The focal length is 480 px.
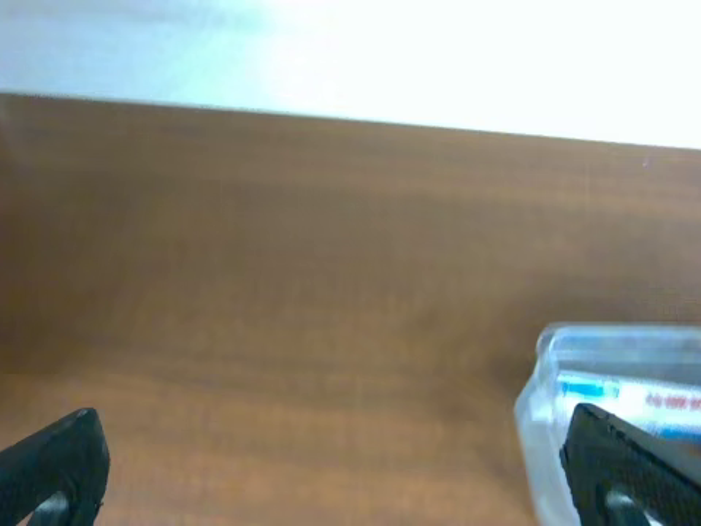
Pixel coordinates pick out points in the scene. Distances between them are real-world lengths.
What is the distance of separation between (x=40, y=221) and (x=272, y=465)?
380 millimetres

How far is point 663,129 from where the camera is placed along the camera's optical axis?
65.9 cm

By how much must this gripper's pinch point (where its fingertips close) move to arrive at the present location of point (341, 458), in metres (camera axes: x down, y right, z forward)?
(0.121, -0.005, 0.280)

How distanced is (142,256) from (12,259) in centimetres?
13.3

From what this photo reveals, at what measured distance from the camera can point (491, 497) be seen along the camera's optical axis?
36.3 cm

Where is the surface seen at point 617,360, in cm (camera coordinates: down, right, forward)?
(7.0, 19.2, 34.3)

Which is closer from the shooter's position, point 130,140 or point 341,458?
point 341,458

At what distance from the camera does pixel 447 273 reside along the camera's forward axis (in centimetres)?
50.2

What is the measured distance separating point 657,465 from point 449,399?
1.168ft

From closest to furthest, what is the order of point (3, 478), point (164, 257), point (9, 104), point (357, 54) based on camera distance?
point (3, 478)
point (164, 257)
point (357, 54)
point (9, 104)

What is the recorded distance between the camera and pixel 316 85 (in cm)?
64.2

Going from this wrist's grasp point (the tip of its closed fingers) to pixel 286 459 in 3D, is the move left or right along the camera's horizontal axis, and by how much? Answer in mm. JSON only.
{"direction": "left", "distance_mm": 47}

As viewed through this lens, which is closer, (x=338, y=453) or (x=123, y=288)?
(x=338, y=453)

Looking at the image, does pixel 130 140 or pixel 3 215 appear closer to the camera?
pixel 3 215

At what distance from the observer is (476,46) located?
1.941 feet

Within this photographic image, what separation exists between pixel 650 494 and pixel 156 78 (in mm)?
717

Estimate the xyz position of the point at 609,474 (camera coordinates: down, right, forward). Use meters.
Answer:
(0.036, 0.044, 0.081)

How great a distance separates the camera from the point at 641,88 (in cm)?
61.7

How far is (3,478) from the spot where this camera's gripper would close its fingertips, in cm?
5.5

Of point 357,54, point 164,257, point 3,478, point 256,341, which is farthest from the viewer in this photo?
point 357,54

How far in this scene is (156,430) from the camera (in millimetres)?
379

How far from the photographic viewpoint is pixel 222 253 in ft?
1.648

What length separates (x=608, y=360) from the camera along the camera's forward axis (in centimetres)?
34.3

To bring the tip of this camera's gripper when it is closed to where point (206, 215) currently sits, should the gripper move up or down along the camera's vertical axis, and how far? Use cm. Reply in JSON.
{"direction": "up", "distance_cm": 8.8}

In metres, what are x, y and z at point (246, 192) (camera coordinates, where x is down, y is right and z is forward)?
(-0.084, -0.125, 0.564)

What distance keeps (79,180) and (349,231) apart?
334 mm

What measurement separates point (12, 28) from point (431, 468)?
0.727m
